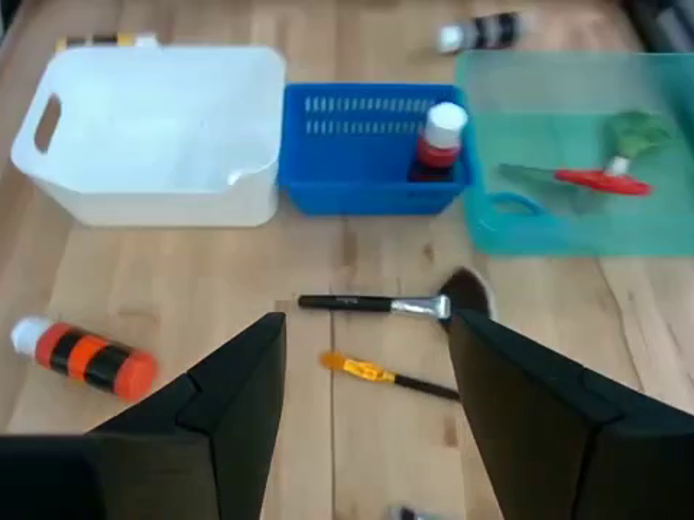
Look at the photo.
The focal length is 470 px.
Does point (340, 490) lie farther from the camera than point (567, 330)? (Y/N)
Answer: N.
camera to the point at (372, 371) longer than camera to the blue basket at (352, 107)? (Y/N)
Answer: N.
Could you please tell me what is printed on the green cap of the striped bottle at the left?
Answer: The cap of that striped bottle is actually white, not green.
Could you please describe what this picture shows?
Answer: A wooden surface holds brushes, striped bottles and three plastic containers, with two dark gripper fingers reaching in from the bottom.
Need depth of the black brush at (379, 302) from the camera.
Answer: 36.6 cm.
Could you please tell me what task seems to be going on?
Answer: Possibly sorting brushes and bottles into containers
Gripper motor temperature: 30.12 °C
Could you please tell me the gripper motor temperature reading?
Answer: 30.12 °C
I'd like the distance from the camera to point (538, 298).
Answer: 38.3 cm.
